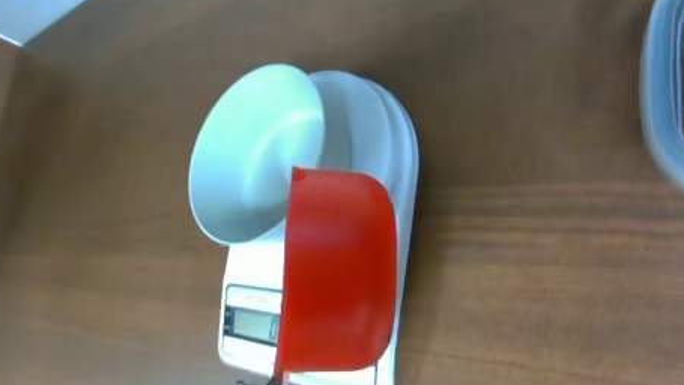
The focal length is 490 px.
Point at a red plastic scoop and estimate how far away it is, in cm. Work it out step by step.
Location: (340, 226)
Endpoints: (332, 370), (347, 172)
Size in pixels = √((347 − 332)² + (370 − 172)²) = 199 px
Physical size ≈ 4.3 cm
Distance from the camera = focal length × physical size ÷ size in pixels = 490 × 4.3 ÷ 199 = 10.6 cm
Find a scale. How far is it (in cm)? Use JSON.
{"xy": [370, 133], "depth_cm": 31.2}
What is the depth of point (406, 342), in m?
0.307
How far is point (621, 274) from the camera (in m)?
0.241
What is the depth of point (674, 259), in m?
0.229
